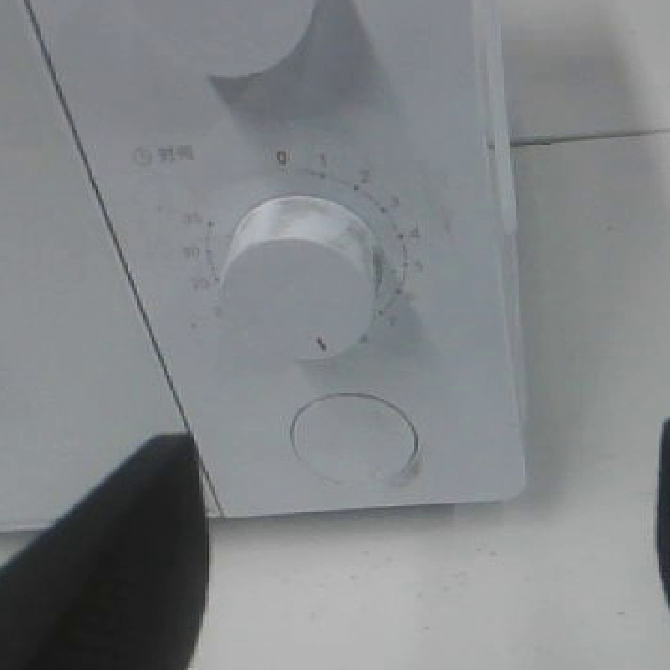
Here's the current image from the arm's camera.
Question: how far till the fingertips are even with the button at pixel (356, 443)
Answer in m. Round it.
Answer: 0.12 m.

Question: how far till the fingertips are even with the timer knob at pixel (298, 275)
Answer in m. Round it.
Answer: 0.09 m.

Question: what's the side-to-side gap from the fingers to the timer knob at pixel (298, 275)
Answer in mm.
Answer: Left by 24 mm.

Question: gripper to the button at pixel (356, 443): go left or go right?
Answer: Left.

